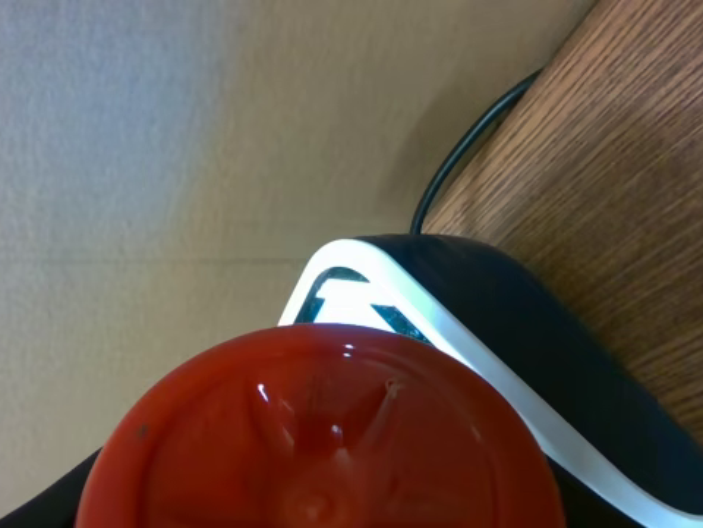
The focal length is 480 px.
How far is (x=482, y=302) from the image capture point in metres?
0.137

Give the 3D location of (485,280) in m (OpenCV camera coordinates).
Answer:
(0.041, 0.005, 0.150)

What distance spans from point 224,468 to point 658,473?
0.349 ft

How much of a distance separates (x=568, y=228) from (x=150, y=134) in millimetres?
151

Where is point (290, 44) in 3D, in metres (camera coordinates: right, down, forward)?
(-0.018, -0.066, 0.143)

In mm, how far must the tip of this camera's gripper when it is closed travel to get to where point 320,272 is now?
70

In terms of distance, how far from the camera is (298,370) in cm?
7.2

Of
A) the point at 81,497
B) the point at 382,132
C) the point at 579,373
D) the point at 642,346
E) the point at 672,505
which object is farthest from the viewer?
the point at 382,132

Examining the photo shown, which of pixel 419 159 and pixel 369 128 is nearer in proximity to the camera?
pixel 369 128

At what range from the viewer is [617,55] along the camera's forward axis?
0.538ft

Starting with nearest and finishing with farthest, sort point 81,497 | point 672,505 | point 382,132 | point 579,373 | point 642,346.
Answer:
point 81,497
point 672,505
point 579,373
point 642,346
point 382,132

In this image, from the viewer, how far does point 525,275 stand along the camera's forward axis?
0.179 meters

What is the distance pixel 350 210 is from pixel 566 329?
99 millimetres

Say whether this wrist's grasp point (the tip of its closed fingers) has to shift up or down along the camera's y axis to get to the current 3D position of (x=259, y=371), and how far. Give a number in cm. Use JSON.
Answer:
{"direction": "up", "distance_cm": 1.8}

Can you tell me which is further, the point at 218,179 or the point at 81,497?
the point at 218,179

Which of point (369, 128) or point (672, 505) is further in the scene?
point (369, 128)

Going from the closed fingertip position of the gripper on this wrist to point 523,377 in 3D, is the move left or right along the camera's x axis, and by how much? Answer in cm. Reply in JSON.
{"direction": "right", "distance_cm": 4.7}

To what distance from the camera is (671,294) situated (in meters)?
0.151

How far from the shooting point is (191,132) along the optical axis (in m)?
0.154

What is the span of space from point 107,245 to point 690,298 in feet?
0.652

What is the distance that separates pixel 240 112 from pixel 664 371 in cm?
15.8

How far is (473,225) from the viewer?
216mm

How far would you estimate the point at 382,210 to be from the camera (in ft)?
0.724

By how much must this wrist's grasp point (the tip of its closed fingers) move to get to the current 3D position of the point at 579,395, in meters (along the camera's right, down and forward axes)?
(0.065, -0.001, 0.032)

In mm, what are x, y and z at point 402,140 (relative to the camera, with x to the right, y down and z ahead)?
(20, -49, 190)

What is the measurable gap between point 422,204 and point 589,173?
0.240ft

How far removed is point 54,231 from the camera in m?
0.166
